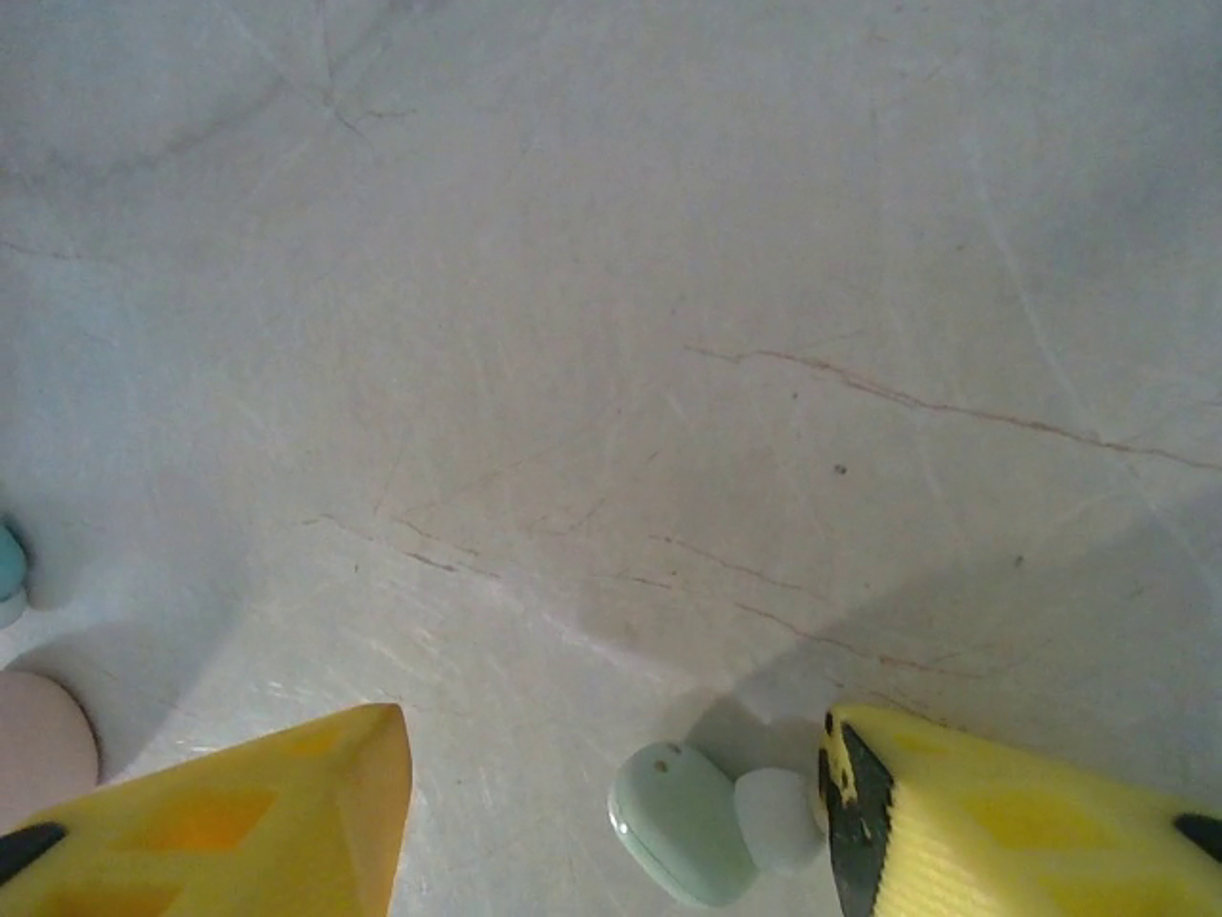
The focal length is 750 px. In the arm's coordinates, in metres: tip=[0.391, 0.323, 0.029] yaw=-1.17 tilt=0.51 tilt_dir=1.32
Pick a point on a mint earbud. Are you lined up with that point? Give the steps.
Mint earbud: at (680, 824)
Where the gripper would land: (654, 695)
Gap right in the image ≈ 0.009 m
Gap up in the image ≈ -0.010 m
Image right, in the arm's axes = (cos(yaw), sin(yaw)) = (cos(-1.17), sin(-1.17)) = (0.390, -0.921)
Image up, in the arm's axes = (-sin(yaw), cos(yaw)) = (0.921, 0.390)
Move = gap right · image right + gap up · image up = 0.009 · (0.390, -0.921) + (-0.010) · (0.921, 0.390) = (-0.006, -0.012) m
Goal = tip + move = (0.391, 0.323) + (-0.006, -0.012) = (0.385, 0.311) m
Distance to move = √((-0.006)² + (-0.012)²) = 0.013 m
Lined up (within 0.02 m)? 0.013 < 0.02, so yes
